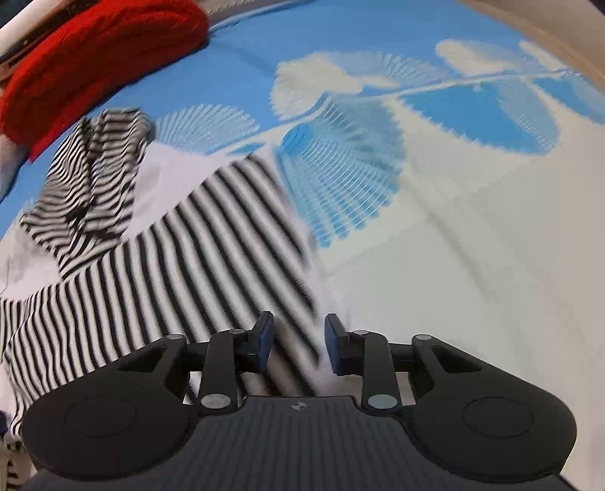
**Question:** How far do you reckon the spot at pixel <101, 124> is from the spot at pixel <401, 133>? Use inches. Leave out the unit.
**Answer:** 16.5

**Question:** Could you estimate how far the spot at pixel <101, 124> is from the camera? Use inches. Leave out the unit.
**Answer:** 12.6

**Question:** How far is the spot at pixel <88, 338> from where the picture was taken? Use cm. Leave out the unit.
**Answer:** 19.8

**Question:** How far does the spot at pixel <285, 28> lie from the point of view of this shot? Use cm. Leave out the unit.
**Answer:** 47.8

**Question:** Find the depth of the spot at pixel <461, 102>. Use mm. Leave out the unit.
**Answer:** 276

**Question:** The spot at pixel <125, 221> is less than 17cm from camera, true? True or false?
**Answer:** False.

